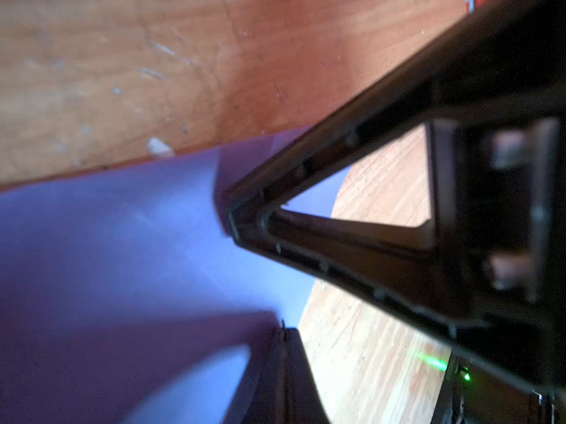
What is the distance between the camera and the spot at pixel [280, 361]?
7.6 cm
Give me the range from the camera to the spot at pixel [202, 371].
7.7 cm
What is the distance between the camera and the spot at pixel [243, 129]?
8.1 cm
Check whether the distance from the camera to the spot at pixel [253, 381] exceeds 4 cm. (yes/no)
Yes
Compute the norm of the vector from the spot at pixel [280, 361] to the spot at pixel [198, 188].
5.7 cm
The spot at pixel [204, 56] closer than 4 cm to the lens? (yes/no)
No
